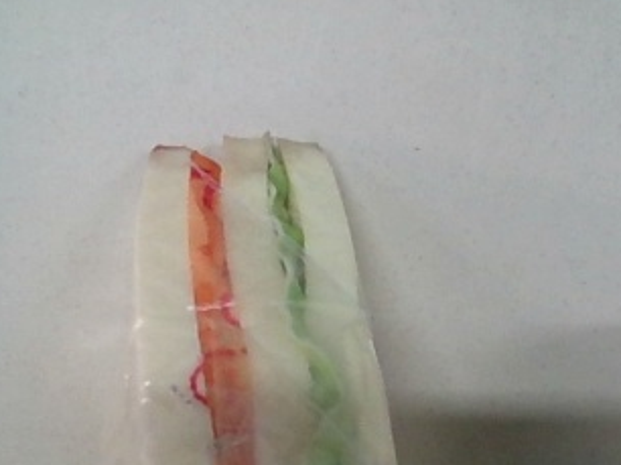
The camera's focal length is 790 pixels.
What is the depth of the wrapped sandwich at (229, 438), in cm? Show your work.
Physical size ≈ 4.4 cm
Edge pixels: (130, 438), (392, 438)
Size in pixels = 392 - 130 = 262 px
Distance from the camera = focal length * physical size / size in pixels = 790 * 4.4 / 262 = 13.3 cm
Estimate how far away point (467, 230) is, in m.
0.208
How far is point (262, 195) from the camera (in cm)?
15.8
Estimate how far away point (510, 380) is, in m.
0.207
